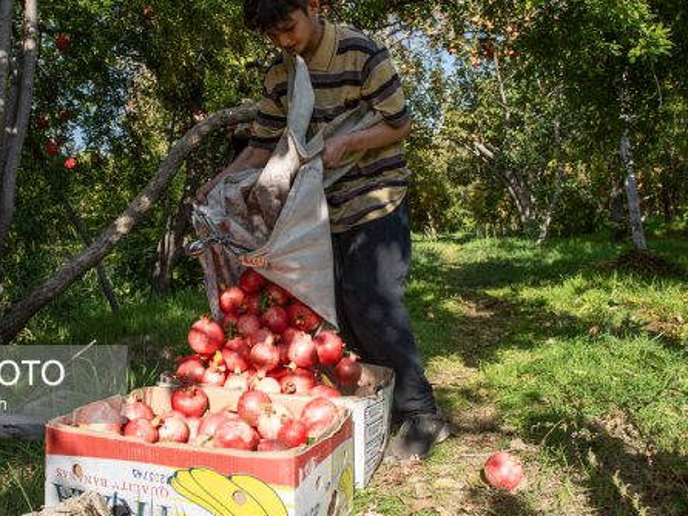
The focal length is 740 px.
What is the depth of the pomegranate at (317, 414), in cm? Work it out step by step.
Endpoints: (304, 426), (335, 402)
Actual span ≈ 12.9 cm
Span in the image = √((335 − 304)² + (426 − 402)²) = 39 px
Distance = focal length × actual span / span in the image = 740 × 12.9 / 39 = 244.8 cm
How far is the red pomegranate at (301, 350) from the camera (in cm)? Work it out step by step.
Endpoints: (301, 332), (301, 368)
Actual span ≈ 13.5 cm
Span in the image = 368 − 332 = 36 px
Distance = focal length × actual span / span in the image = 740 × 13.5 / 36 = 277.5 cm
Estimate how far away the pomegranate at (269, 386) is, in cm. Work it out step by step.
Endpoints: (253, 387), (281, 389)
Actual span ≈ 10.3 cm
Span in the image = √((281 − 253)² + (389 − 387)²) = 28 px
Distance = focal length × actual span / span in the image = 740 × 10.3 / 28 = 272.2 cm
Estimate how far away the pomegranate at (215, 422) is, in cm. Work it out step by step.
Endpoints: (197, 435), (230, 410)
Actual span ≈ 13.9 cm
Span in the image = √((230 − 197)² + (435 − 410)²) = 41 px
Distance = focal length × actual span / span in the image = 740 × 13.9 / 41 = 250.9 cm
